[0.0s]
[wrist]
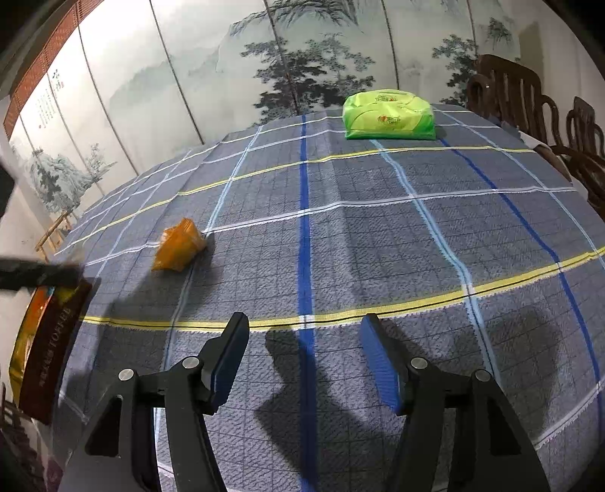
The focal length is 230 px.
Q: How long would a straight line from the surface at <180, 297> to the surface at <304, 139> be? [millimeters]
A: ~308 mm
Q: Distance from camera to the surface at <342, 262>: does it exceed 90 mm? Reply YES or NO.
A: YES
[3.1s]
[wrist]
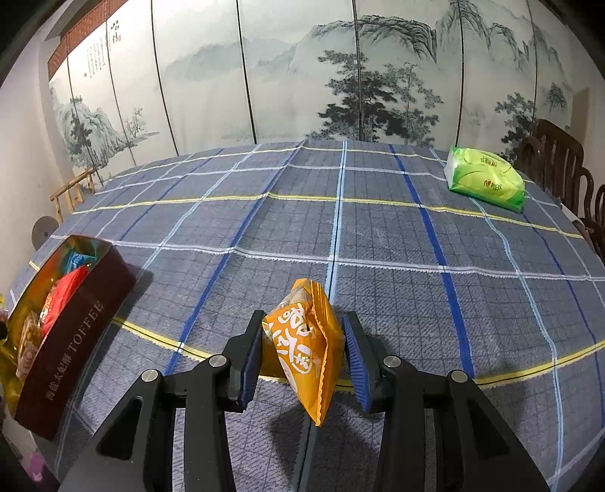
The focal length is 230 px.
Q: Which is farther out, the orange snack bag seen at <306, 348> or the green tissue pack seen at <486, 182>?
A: the green tissue pack
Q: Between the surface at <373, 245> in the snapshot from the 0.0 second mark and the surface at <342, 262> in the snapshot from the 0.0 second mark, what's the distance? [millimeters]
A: ~28 mm
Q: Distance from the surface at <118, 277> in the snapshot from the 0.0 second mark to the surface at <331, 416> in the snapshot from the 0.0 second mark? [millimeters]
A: ~279 mm
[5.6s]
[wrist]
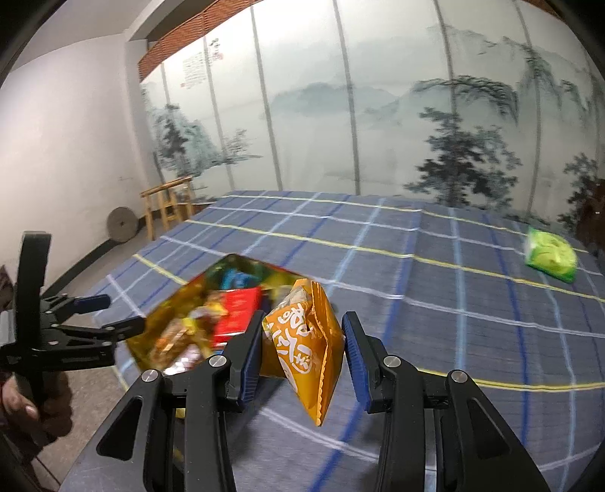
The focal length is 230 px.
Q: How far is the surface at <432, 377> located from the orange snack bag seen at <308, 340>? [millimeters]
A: ~52 mm
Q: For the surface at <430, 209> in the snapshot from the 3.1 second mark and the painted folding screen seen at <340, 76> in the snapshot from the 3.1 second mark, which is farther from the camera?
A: the painted folding screen seen at <340, 76> in the snapshot from the 3.1 second mark
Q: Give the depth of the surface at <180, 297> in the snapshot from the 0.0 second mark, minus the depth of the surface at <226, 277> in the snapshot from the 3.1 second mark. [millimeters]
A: -28 mm
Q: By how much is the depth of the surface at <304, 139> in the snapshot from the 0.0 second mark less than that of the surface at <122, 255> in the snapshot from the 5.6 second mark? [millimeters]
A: 1805 mm
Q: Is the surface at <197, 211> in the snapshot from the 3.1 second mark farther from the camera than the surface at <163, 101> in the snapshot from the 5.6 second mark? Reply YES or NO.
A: NO
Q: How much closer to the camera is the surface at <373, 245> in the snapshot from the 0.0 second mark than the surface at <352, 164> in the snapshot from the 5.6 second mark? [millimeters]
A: 970 mm
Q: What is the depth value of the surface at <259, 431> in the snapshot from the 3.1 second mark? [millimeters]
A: ~108 mm
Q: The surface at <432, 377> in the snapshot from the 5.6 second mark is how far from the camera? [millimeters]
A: ~70 mm
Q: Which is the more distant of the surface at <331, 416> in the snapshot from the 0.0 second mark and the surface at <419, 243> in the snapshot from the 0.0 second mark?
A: the surface at <419, 243> in the snapshot from the 0.0 second mark
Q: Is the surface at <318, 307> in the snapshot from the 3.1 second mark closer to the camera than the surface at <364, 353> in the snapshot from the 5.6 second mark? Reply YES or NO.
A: NO
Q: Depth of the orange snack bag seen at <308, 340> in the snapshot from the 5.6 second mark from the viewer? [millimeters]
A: ~88 mm
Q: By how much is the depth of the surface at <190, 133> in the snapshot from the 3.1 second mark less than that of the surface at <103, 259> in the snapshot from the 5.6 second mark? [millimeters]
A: 1139 mm
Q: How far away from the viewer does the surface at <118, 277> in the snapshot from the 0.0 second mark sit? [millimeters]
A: ~222 mm
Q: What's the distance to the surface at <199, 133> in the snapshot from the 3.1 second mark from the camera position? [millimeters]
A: ~1022 mm
